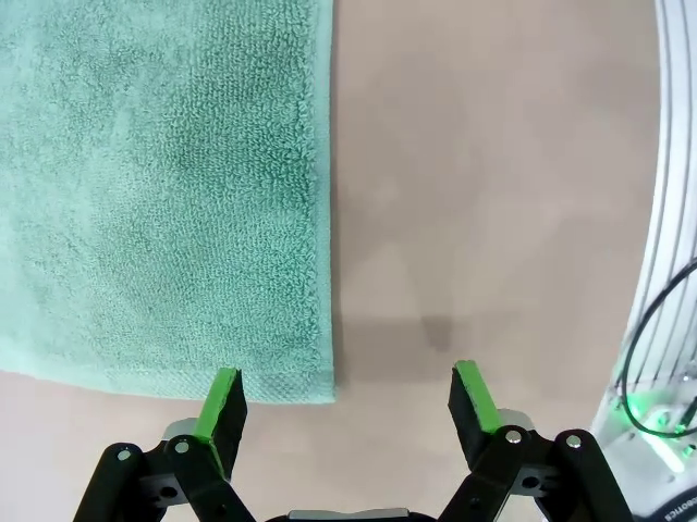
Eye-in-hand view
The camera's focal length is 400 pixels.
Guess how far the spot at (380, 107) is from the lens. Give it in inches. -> ~4.9 inches
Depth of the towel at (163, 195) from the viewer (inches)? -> ~5.3 inches
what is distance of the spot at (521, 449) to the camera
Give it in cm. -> ~9.0 centimetres
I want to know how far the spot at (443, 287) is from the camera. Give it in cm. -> ~14.6 centimetres
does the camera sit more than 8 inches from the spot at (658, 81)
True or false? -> false
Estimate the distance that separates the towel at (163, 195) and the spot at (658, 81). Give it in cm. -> ~20.5 centimetres
